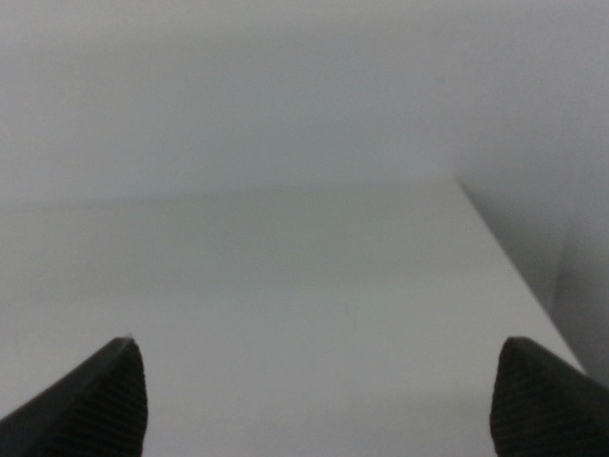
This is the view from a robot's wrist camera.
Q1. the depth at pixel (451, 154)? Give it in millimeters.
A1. 661mm

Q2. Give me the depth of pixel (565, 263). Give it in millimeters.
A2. 727mm

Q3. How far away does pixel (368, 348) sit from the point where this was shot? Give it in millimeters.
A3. 420mm

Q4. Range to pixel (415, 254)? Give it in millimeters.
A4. 535mm

